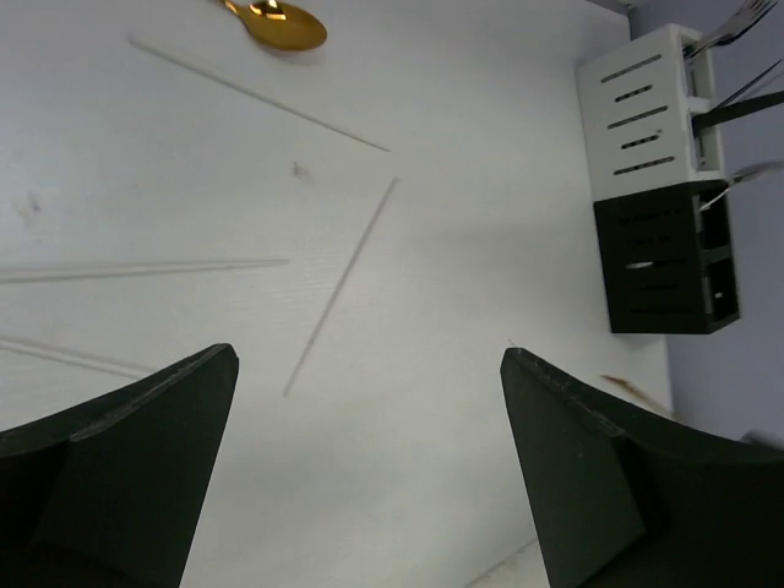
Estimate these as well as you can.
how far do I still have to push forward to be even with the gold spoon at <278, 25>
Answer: Still 33.9 centimetres.
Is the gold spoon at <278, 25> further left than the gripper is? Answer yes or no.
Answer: Yes
